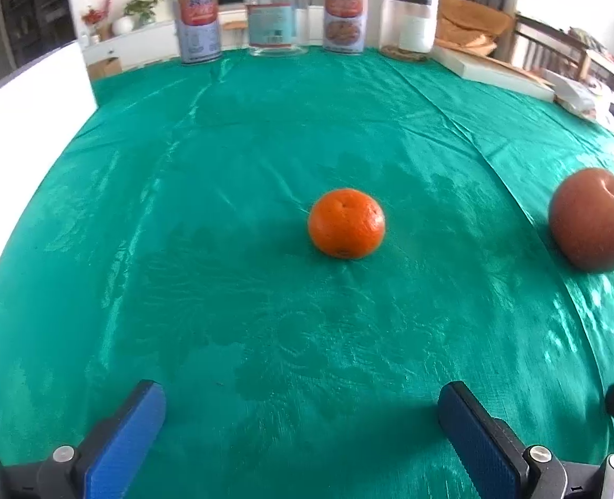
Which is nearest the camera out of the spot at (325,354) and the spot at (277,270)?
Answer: the spot at (325,354)
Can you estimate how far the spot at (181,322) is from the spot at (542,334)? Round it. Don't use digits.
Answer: seven inches
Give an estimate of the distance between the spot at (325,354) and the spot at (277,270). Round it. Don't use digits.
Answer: two inches
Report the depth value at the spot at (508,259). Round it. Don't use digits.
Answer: six inches
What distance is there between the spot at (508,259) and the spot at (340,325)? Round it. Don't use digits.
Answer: four inches
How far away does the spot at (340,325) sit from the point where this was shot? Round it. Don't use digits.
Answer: five inches
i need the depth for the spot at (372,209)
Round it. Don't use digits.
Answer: six inches
